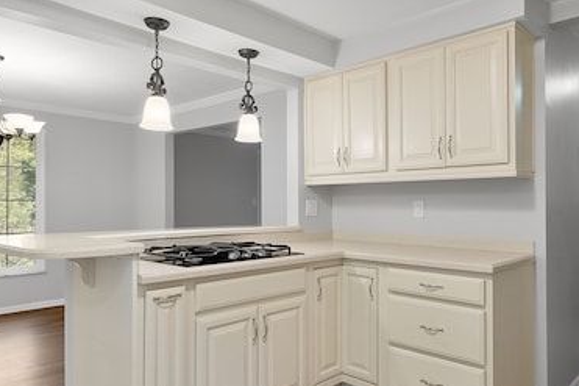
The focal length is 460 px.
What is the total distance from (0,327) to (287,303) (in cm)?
381

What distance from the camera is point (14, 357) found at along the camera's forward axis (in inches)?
154

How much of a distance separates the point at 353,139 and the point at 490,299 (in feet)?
4.68

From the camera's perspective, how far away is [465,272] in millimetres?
2232

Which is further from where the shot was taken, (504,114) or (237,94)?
(237,94)

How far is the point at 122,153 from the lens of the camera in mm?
6487

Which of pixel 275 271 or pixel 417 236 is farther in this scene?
pixel 417 236

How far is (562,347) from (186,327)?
7.34 ft

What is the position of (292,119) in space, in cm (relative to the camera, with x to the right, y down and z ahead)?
(3, -57, 362)

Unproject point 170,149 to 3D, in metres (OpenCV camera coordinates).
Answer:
(-1.52, -0.56, 6.10)

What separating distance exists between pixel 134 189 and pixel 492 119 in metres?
5.26

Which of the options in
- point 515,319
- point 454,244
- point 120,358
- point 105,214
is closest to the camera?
point 120,358

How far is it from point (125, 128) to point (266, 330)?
4878 millimetres

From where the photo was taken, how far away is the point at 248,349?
7.58 ft

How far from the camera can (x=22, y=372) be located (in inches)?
139

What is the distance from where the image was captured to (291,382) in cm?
250

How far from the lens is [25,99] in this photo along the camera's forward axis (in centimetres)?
546

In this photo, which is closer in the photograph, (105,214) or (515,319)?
(515,319)

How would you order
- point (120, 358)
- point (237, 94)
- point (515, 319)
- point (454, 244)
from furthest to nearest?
1. point (237, 94)
2. point (454, 244)
3. point (515, 319)
4. point (120, 358)

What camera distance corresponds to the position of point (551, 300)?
102 inches

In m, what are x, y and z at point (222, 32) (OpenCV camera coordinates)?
(-0.36, -0.88, 2.57)

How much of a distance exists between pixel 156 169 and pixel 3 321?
93.5 inches

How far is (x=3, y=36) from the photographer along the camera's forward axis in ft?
11.3
